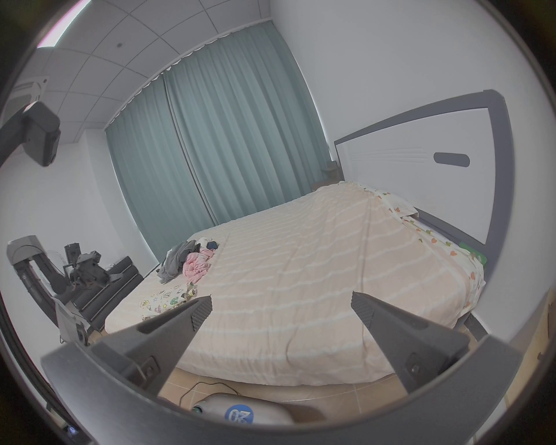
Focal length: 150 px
the spot at pixel (x=338, y=208) camera distance (centimetres)	72.9
more distant: the spot at pixel (x=312, y=158) or the spot at pixel (x=366, y=227)	spot at pixel (x=312, y=158)
the spot at pixel (x=215, y=337) z-depth (centimetres)	37.6
nearest pick (the spot at pixel (x=145, y=269), the spot at pixel (x=182, y=266))	spot at pixel (x=182, y=266)
the spot at pixel (x=168, y=167) distance from lens (centimetres)	175.8
point-to-point distance the spot at pixel (x=366, y=227)–the spot at pixel (x=215, y=337) (centimetres)	66.2
